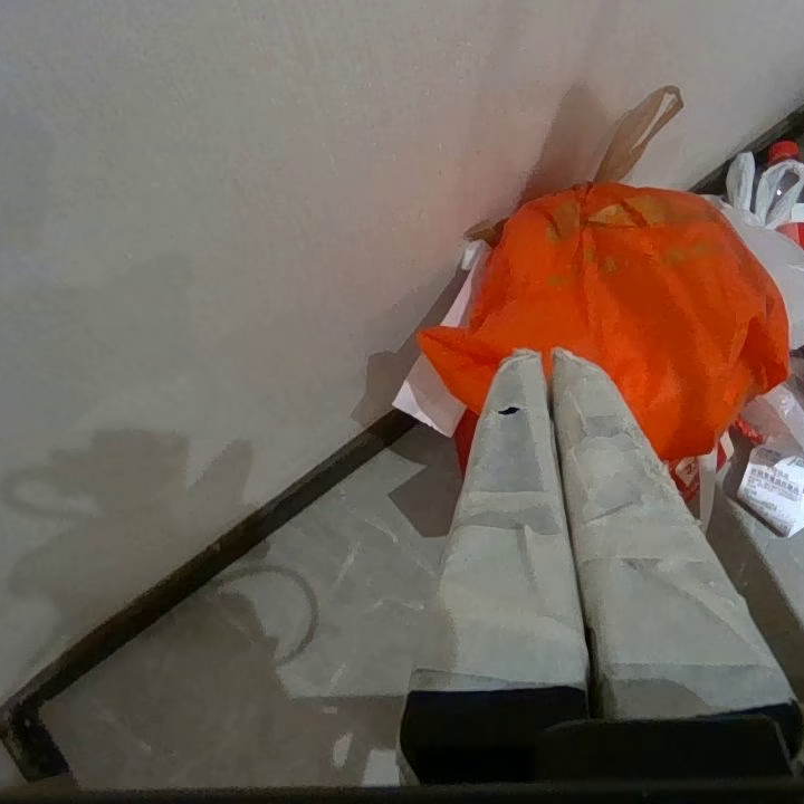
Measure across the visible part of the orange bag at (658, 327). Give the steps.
True size ≈ 22.7 cm
Edges: (463, 323), (789, 330)
Size in pixels = sqrt((789 - 463)^2 + (330 - 323)^2) = 326 px
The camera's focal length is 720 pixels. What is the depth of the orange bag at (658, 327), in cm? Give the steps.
Depth = focal length * true size / size in pixels = 720 * 22.7 / 326 = 50.1 cm
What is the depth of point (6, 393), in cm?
35.0
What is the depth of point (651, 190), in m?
0.498
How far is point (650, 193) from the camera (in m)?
0.492
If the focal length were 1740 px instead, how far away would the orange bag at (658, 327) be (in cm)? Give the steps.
Depth = focal length * true size / size in pixels = 1740 * 22.7 / 326 = 121.2 cm
